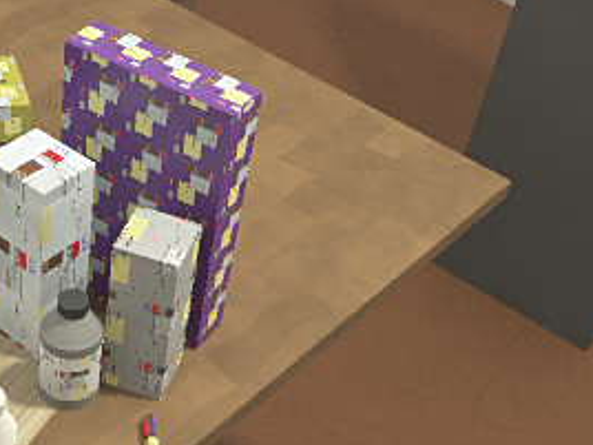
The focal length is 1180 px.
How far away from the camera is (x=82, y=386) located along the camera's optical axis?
3.711ft

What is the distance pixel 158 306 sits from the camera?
1.102 metres

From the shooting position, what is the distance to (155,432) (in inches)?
44.48

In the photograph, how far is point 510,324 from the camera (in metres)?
2.658

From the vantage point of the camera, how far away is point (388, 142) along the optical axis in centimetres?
160.2

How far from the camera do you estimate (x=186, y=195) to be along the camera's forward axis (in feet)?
3.722

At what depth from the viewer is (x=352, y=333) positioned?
2550mm

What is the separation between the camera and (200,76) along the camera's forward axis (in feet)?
3.603

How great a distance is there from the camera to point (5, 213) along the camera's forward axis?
1.106 metres

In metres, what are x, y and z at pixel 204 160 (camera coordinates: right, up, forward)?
(-0.085, 0.057, 1.101)

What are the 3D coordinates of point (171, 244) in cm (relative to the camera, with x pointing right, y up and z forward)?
(-11.5, -2.0, 108.8)
